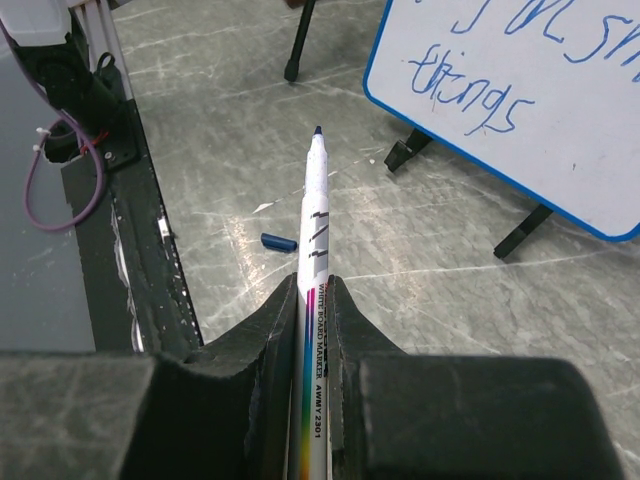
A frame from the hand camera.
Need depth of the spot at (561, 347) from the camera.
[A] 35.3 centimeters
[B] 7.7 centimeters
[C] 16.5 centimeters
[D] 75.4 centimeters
A
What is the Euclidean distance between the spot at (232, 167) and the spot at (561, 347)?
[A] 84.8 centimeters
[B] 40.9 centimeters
B
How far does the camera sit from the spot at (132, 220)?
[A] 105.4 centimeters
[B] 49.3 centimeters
B
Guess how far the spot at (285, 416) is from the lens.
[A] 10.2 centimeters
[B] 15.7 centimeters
A
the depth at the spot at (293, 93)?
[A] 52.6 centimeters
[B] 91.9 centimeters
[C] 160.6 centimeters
A
